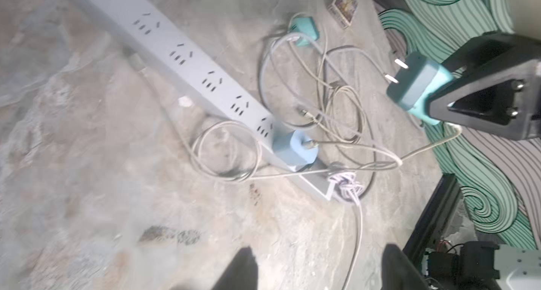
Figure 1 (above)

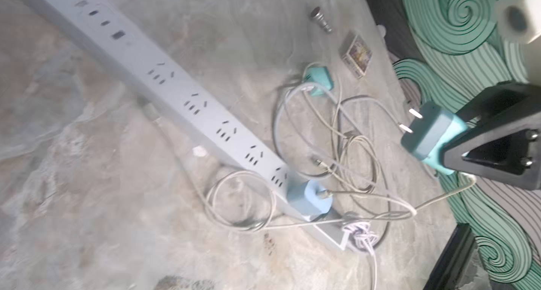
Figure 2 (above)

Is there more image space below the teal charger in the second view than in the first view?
no
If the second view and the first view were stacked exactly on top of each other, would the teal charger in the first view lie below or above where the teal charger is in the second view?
above
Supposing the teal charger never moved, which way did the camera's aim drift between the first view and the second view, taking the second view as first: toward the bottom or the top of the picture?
the bottom
